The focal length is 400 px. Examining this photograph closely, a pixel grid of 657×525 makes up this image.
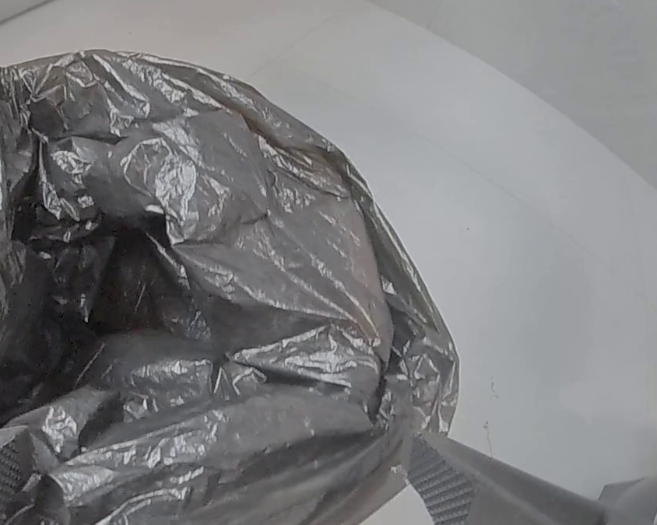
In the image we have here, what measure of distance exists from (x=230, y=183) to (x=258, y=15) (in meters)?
0.776

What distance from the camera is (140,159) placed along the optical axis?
134 millimetres

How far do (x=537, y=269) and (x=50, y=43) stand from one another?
33.87 inches

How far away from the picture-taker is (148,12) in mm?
633

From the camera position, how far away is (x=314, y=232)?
5.76 inches

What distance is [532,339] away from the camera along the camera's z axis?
530 mm

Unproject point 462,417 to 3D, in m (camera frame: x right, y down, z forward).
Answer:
(0.151, 0.166, 0.436)

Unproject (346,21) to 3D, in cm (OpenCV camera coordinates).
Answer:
(6.6, -53.9, 84.3)

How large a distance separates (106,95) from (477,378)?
464 mm

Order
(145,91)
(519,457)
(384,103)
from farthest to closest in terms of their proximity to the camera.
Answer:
(384,103), (519,457), (145,91)

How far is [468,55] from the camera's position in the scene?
3.116 feet

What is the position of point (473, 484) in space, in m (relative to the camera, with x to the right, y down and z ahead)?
(0.031, 0.044, 0.077)

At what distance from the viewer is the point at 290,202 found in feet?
0.481

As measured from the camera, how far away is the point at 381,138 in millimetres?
634

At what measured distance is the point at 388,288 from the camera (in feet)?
0.517

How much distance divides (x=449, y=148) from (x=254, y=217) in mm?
621

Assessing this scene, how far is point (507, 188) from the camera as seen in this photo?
68.6cm

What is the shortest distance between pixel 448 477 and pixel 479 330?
1.476ft

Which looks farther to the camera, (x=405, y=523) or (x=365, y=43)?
(x=365, y=43)

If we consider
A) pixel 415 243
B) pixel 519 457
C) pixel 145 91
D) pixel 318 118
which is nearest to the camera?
pixel 145 91

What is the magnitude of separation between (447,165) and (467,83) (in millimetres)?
324

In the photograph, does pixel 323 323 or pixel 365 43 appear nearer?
pixel 323 323

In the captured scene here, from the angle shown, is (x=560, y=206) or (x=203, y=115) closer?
(x=203, y=115)
